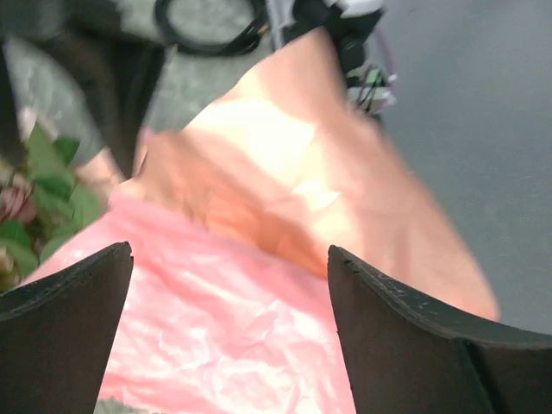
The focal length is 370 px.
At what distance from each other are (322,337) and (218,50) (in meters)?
0.38

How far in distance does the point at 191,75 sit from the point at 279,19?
0.550ft

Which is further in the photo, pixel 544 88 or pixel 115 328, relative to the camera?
pixel 544 88

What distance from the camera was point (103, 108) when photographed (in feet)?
0.54

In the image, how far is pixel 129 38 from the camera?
0.17m

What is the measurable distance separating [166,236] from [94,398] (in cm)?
27.7

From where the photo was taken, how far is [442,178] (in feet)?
1.62

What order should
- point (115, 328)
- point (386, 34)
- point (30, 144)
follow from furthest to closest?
point (386, 34)
point (30, 144)
point (115, 328)

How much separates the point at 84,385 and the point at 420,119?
51.9 cm

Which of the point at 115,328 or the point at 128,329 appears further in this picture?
the point at 128,329

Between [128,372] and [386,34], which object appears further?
[386,34]

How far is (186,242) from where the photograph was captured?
14.89 inches

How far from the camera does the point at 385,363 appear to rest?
0.09 meters

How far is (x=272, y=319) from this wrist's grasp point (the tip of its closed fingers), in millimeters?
239

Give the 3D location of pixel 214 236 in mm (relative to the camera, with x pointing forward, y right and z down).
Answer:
(379, -64, 31)

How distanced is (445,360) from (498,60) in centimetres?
66.2

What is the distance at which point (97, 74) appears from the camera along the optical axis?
14.8 cm

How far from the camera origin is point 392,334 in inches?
3.47

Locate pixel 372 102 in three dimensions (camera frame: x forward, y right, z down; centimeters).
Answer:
(51.4, 12.8, -14.1)

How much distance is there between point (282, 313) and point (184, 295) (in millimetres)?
100

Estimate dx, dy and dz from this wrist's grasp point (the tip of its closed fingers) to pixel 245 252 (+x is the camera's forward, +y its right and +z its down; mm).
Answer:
(232, -13, 28)

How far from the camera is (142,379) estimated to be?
34.4 cm

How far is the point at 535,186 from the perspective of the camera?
51.8cm

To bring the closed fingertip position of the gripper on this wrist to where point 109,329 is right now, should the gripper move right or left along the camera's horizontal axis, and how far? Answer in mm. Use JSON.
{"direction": "left", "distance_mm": 37}

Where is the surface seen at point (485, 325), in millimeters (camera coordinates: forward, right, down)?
(78, 42, 24)

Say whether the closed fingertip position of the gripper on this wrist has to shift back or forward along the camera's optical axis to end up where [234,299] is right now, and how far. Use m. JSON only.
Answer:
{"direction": "forward", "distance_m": 0.221}

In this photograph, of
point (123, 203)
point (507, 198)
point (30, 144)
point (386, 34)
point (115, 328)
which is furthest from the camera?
point (386, 34)
